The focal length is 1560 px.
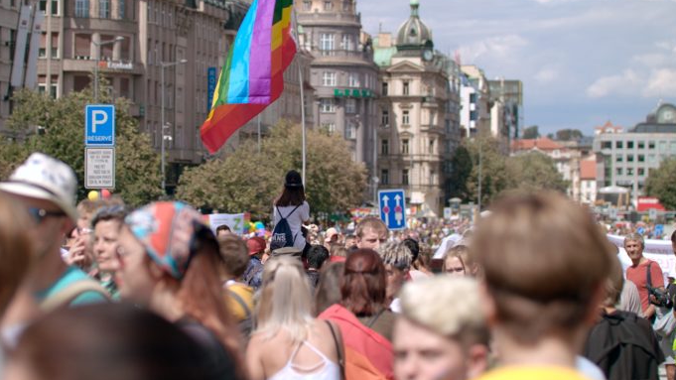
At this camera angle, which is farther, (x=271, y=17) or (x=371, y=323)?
(x=271, y=17)

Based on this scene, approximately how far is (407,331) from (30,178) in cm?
171

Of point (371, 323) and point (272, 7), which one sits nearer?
point (371, 323)

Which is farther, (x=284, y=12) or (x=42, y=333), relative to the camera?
(x=284, y=12)

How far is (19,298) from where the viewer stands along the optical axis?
4513 millimetres

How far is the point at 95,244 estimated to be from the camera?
679 cm

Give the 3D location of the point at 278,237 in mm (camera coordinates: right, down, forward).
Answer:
(-548, 439, 14346)

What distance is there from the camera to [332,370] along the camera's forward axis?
6.82m

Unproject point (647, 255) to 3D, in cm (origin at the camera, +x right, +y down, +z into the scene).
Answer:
(455, 96, 2307)

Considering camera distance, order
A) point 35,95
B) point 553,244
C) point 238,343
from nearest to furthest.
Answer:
1. point 553,244
2. point 238,343
3. point 35,95

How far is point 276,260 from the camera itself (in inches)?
281

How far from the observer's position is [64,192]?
547 centimetres

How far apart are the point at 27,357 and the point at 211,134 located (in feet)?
55.7

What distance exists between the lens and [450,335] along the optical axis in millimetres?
4437

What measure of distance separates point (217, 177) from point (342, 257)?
6563 centimetres

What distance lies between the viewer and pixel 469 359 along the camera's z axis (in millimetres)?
4479

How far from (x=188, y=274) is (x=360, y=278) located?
8.57 ft

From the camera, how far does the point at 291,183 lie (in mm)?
14464

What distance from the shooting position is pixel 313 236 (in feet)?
59.8

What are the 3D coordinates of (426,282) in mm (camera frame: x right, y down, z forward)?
(256, 268, 4542)

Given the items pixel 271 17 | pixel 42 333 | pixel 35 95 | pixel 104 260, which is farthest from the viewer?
pixel 35 95

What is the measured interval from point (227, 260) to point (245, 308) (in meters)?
1.28

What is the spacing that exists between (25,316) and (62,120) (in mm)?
56893
